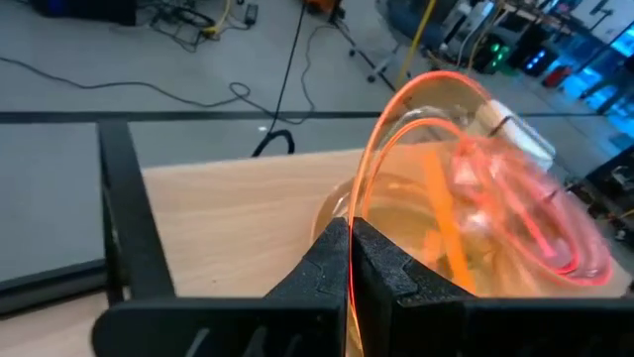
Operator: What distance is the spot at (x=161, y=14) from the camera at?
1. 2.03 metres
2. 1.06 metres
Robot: 1
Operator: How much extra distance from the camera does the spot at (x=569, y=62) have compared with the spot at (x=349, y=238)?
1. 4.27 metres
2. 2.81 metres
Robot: 1
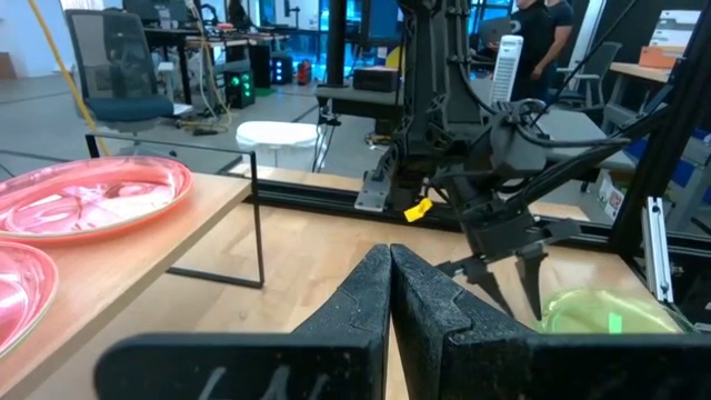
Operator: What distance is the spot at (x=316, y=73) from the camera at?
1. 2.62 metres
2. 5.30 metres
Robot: 2
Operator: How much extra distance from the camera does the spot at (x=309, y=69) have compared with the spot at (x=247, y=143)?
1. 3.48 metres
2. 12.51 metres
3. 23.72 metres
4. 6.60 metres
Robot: 1
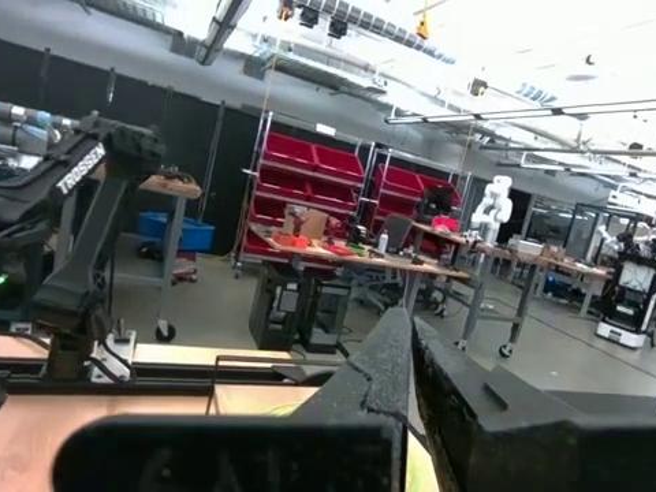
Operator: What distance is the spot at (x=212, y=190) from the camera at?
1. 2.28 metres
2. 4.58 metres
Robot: 2
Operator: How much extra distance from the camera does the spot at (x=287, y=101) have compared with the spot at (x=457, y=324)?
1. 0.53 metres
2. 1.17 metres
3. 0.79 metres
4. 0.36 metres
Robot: 2
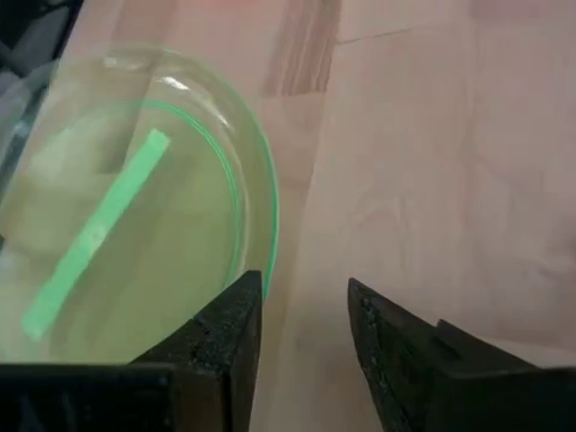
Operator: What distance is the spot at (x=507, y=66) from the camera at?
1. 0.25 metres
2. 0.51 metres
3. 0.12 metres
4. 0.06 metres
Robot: 3
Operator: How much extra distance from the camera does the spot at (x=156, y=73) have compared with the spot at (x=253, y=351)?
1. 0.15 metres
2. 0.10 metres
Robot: 2
